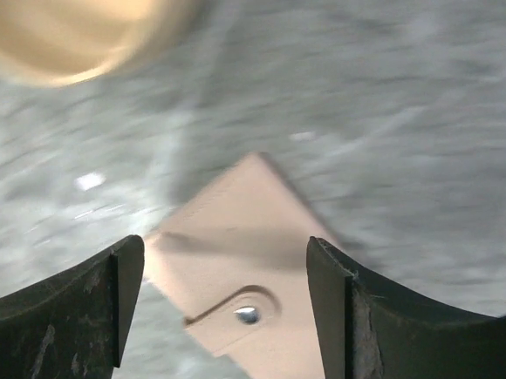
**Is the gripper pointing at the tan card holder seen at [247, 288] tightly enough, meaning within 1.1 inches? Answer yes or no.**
no

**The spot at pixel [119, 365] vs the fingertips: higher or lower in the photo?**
lower

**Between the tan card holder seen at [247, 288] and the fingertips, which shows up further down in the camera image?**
the tan card holder seen at [247, 288]

